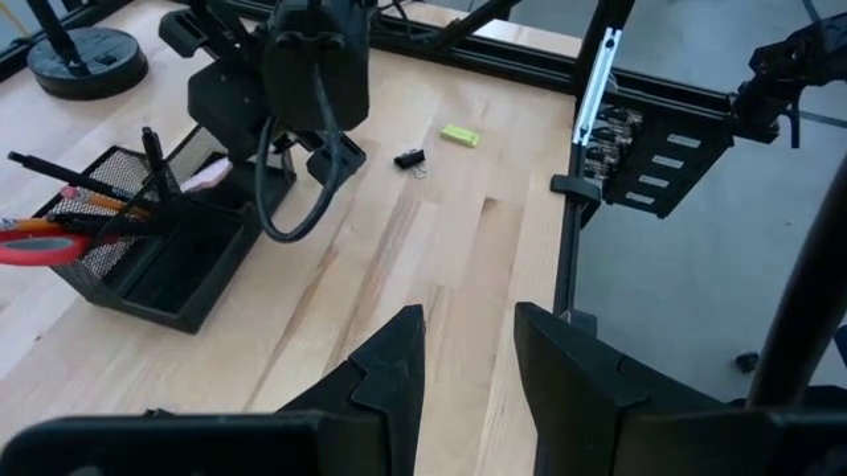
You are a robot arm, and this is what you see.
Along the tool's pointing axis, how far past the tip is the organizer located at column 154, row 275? About 10.2 in along the axis.
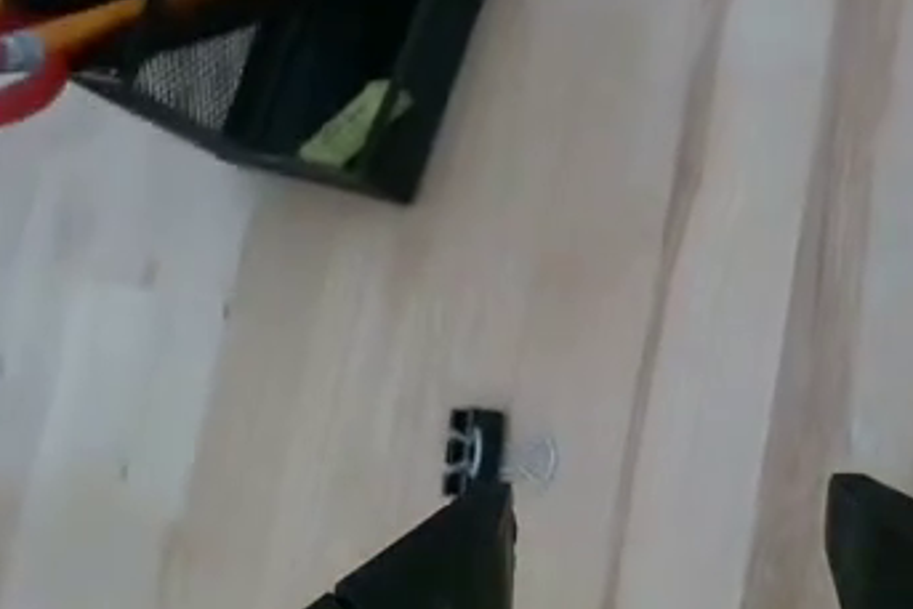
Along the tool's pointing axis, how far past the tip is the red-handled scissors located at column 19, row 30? About 7.5 in along the axis.
